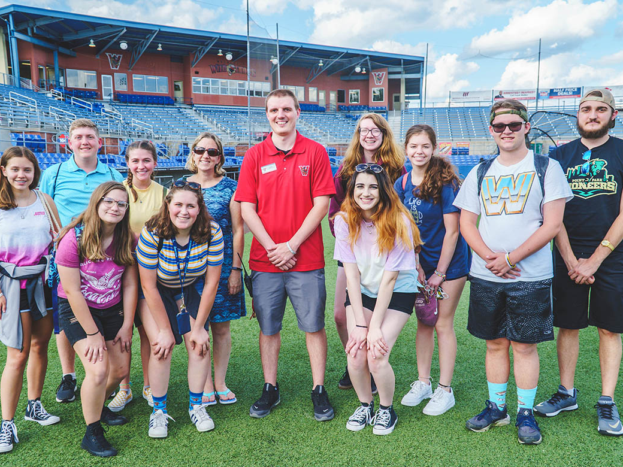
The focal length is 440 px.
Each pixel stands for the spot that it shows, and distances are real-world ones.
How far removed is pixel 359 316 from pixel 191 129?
26897mm

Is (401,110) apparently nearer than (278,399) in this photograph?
No

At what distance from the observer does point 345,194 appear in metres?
3.17

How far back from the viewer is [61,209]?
3.21 m

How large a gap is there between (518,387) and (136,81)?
32.9m

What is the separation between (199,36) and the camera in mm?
28891

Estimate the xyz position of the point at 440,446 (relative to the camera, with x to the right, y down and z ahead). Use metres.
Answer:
(0.76, 1.25, 2.58)

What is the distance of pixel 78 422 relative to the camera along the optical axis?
114 inches

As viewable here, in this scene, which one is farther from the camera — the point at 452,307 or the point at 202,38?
the point at 202,38

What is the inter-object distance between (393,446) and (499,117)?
203 centimetres

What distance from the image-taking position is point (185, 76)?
106ft

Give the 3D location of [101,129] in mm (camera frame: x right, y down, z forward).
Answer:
(-10089, -5027, 21215)

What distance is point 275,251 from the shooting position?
116 inches

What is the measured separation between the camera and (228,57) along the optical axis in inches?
1196

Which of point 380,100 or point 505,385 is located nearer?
point 505,385

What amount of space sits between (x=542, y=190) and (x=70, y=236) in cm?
274

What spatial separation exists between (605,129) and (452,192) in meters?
0.99

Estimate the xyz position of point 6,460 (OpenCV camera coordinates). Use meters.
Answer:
(-1.72, 1.28, 2.49)

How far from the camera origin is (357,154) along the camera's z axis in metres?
3.29

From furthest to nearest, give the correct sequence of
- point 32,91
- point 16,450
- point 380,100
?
point 380,100 → point 32,91 → point 16,450

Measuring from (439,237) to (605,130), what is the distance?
47.2 inches

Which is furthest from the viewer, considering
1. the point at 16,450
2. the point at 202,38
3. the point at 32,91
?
the point at 202,38

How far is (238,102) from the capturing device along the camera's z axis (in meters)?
33.9
